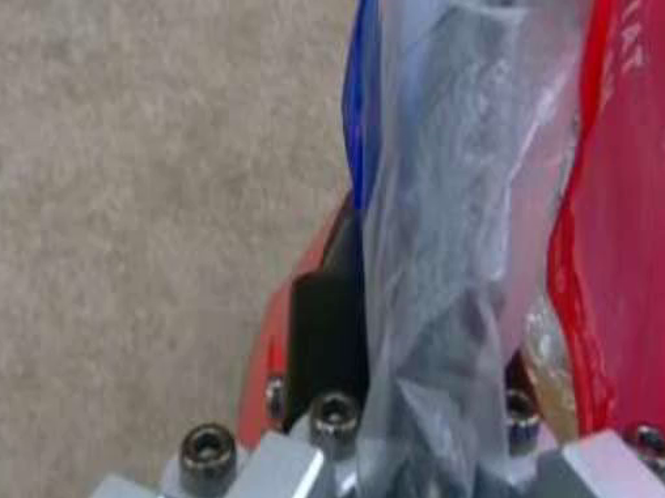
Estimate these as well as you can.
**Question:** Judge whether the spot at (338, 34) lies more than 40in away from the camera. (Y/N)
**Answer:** N

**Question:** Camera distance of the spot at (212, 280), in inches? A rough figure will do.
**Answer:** The camera sees the spot at (212, 280) at a depth of 18in.

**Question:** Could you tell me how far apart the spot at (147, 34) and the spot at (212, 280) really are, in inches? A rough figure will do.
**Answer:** The real-world distance between the spot at (147, 34) and the spot at (212, 280) is approximately 8in.

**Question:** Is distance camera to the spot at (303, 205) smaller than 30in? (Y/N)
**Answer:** Y

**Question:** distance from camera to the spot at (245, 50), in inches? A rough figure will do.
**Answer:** The estimated depth of the spot at (245, 50) from the camera is 22in.

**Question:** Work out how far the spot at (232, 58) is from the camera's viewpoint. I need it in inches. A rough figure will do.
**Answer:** The spot at (232, 58) sits 21in from the camera.

